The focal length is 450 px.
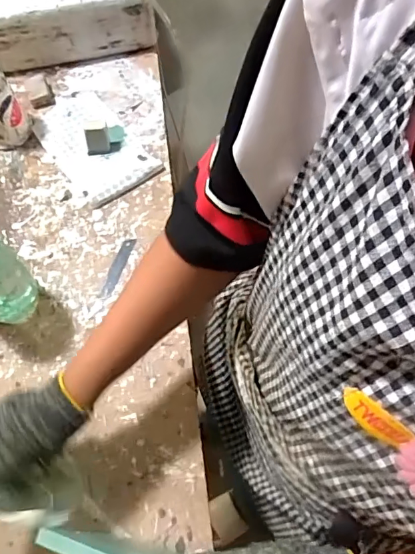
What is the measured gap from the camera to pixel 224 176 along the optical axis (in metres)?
0.394

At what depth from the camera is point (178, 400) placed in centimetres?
54.1

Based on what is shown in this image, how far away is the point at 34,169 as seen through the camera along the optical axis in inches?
28.13

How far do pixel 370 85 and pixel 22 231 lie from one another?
571 mm

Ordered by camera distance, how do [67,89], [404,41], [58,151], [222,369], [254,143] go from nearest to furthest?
[404,41]
[254,143]
[222,369]
[58,151]
[67,89]

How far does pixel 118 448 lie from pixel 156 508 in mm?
81

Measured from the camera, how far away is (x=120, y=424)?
53.3 centimetres

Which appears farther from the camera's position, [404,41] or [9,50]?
[9,50]

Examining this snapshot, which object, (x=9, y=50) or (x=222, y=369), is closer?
(x=222, y=369)

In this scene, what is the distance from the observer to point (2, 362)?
0.571m

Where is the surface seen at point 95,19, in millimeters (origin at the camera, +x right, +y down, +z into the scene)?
(-188, -429, 774)

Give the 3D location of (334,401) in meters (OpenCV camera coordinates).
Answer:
(0.076, 0.075, 0.269)

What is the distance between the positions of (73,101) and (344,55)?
0.659 meters

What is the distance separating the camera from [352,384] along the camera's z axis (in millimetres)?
252

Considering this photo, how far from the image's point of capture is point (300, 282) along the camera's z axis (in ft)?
0.867

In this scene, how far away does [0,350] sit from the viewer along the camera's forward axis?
0.578 metres

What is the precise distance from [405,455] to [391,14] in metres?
0.212

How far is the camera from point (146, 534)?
477mm

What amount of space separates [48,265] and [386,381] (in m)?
0.514

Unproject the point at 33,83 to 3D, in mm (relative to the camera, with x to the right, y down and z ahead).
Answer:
(-299, -330, 785)

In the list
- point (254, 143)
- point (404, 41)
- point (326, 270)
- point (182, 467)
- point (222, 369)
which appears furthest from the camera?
point (222, 369)

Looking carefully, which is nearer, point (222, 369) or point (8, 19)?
point (222, 369)

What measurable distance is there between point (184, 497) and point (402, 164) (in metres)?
0.437
